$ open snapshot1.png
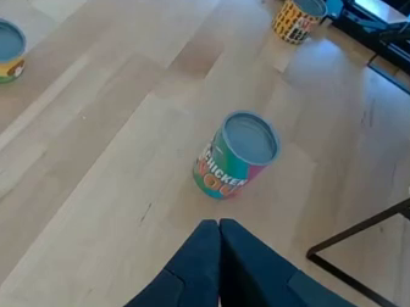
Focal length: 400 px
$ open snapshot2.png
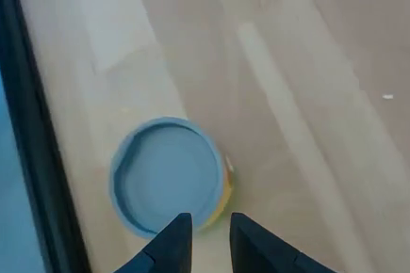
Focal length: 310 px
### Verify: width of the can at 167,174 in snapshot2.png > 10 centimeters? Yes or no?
No.

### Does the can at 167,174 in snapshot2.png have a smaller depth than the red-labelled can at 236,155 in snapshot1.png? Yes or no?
Yes.

